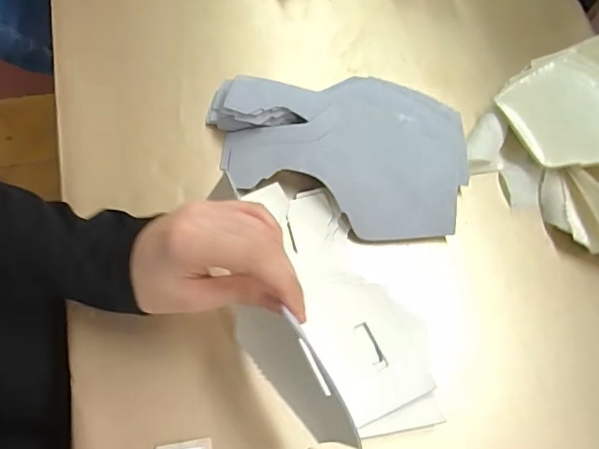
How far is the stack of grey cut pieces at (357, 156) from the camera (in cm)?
39.5
